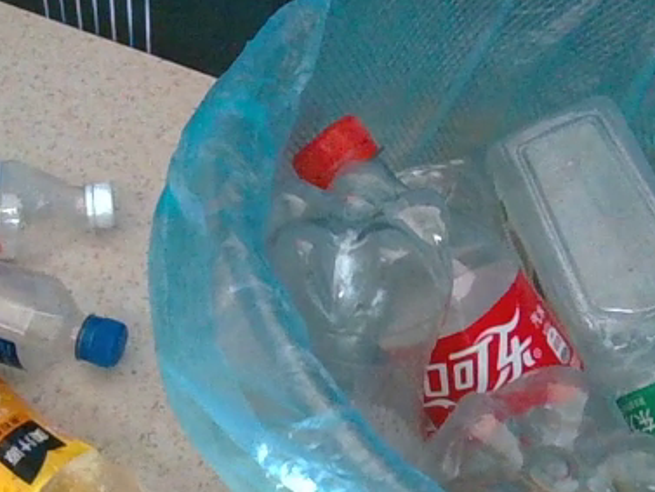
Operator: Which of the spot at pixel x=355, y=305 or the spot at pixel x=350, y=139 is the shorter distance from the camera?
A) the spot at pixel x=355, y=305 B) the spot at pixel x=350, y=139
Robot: A
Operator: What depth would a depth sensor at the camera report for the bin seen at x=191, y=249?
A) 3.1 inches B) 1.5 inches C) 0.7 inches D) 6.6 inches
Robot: D
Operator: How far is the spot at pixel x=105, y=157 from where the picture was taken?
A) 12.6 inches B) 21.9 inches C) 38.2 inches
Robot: B
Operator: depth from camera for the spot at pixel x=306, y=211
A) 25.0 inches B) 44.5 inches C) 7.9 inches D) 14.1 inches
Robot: C
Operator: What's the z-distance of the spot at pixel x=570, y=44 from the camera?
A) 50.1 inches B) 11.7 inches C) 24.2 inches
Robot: B
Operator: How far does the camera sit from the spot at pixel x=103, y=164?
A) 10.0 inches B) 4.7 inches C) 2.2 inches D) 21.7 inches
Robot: D
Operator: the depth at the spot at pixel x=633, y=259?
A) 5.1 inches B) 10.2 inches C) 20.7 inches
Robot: B
